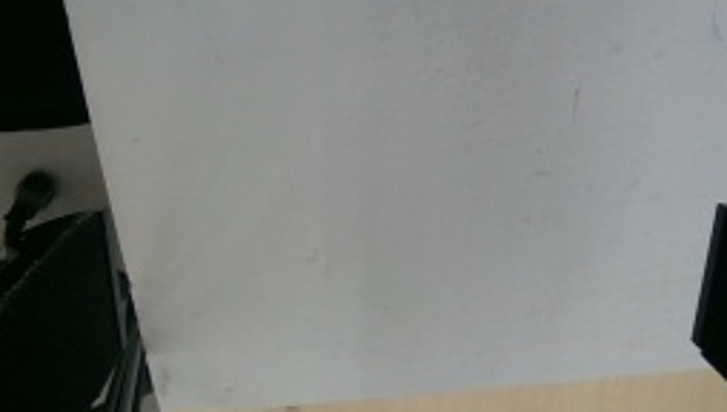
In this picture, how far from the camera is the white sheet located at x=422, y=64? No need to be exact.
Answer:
~30 cm
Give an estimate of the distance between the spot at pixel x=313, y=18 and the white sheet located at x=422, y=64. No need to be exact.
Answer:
~6 cm
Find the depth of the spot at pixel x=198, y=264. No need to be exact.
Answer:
~33 cm
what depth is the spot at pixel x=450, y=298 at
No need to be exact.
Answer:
~36 cm
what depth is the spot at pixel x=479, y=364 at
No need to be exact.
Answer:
~38 cm
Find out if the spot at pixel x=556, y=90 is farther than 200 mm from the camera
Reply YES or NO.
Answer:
YES
